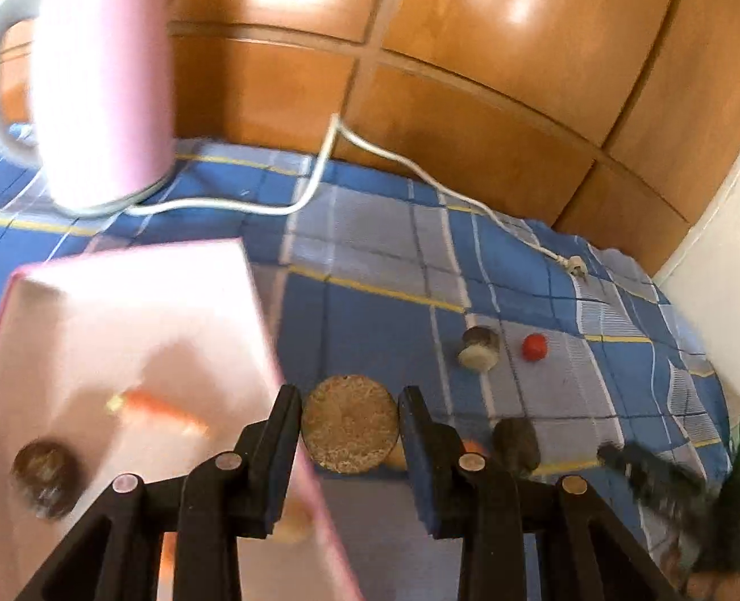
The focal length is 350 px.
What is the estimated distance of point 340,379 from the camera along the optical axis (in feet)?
0.398

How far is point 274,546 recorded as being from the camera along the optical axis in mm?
141

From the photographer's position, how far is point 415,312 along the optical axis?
0.296 m

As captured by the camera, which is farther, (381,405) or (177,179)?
(177,179)

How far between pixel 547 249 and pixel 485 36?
0.295m

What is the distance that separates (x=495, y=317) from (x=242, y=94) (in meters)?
0.394

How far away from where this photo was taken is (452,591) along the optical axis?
0.148 meters

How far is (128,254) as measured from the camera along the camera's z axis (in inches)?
7.93

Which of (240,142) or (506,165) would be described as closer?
(240,142)

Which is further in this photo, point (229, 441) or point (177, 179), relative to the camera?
point (177, 179)

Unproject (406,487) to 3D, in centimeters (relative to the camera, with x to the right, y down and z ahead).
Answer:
(2.3, 11.3, 19.0)

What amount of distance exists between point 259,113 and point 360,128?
0.133m

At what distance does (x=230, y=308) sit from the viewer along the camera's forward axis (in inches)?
9.02

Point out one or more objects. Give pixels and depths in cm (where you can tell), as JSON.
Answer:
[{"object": "small orange carrot", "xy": [163, 407], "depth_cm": 15.7}, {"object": "shallow rectangular pink tray", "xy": [218, 318], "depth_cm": 22.1}, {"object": "dark round fruit", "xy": [45, 475]}, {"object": "blue plaid cloth", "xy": [368, 259], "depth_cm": 31.8}]

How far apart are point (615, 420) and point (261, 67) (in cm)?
56.8

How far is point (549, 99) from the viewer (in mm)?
375

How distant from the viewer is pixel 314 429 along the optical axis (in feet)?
0.365

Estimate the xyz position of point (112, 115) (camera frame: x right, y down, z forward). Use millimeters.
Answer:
(-209, -154, 199)
